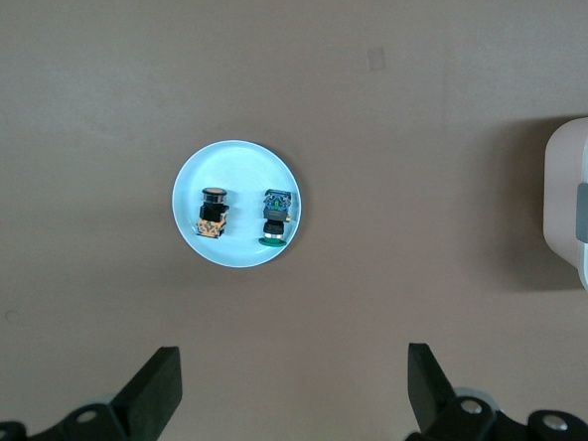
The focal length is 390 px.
<question>How far must I push the gripper forward so the fingertips line up with the orange switch seen at x=211, y=214 in centimetres?</question>
<answer>38.1</answer>
<question>How far must I push the gripper forward so the fingertips line up with the blue plate seen at x=239, y=163 in centimetres?</question>
<answer>39.9</answer>
<question>Say the move that gets the fingers lined up with the blue plate seen at x=239, y=163. In centimetres, please. Count right and up as positive.</question>
<answer>-10.7, +9.0</answer>
<question>Where's the orange switch seen at x=211, y=214 relative to the claw, left or right?</question>
<answer>left</answer>
